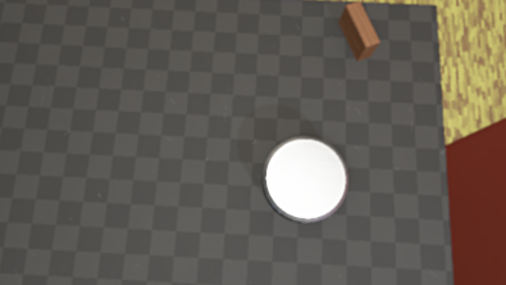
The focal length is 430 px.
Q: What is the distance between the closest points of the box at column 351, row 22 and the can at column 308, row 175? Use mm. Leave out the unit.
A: 110
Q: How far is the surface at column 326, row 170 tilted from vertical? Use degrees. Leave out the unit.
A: 90
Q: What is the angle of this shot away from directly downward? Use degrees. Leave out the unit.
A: 12
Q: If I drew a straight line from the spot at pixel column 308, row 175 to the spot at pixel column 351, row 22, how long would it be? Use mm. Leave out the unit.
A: 175
